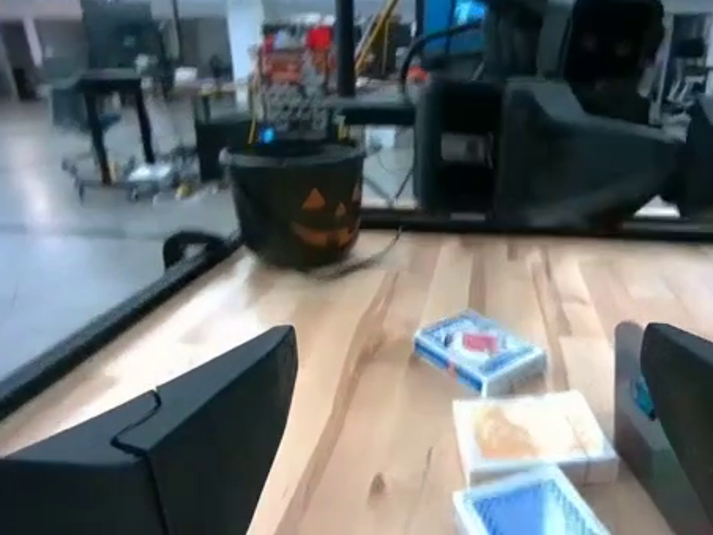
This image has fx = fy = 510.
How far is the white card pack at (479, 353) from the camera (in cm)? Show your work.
Physical size ≈ 9.4 cm
Edges: (431, 325), (524, 379)
Apparent size = √((524 − 431)² + (379 − 325)²) = 108 px
Depth = focal length × physical size ÷ apparent size = 510 × 9.4 ÷ 108 = 44.4 cm
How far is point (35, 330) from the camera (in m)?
2.106
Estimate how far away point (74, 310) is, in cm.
227.3
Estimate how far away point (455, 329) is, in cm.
44.6
